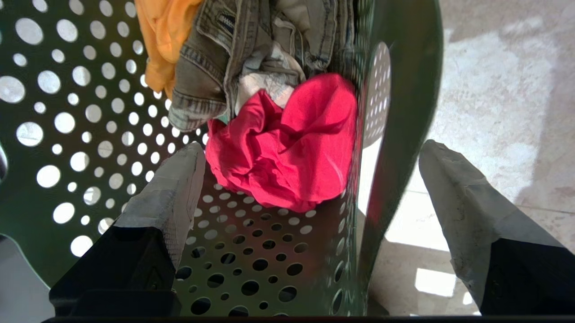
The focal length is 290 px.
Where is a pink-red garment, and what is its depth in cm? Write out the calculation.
Location: (278, 154)
Endpoints: (274, 103), (303, 211)
Size in pixels = √((303 − 274)² + (211 − 103)²) = 112 px
Physical size ≈ 13.9 cm
Distance = focal length × physical size ÷ size in pixels = 290 × 13.9 ÷ 112 = 36.0 cm
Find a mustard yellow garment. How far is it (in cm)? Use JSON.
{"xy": [164, 15], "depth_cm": 30.4}
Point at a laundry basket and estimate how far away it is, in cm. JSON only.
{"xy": [272, 264], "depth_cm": 31.1}
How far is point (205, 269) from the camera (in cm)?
30.8
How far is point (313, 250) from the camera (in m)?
0.323
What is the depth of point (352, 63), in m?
0.345
